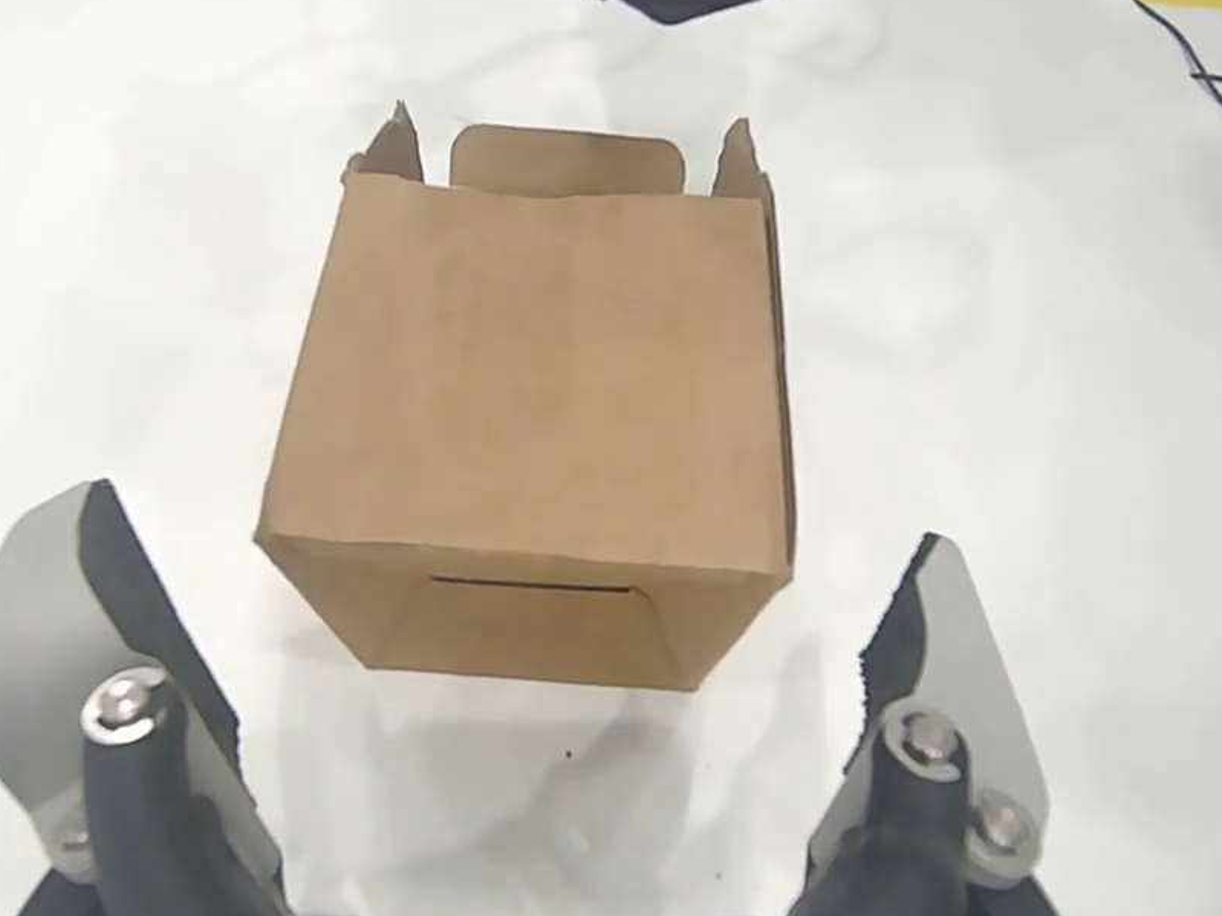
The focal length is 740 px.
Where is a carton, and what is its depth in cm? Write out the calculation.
Position in the image: (534, 390)
Edges: (288, 397), (788, 408)
Span in the image = sqrt((788 - 288)**2 + (408 - 397)**2) = 500 px
Physical span ~ 7.9 cm
Distance = focal length * physical span / span in the image = 740 * 7.9 / 500 = 11.7 cm
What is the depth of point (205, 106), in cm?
27.5
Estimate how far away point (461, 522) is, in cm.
10.7
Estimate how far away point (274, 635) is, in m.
0.182
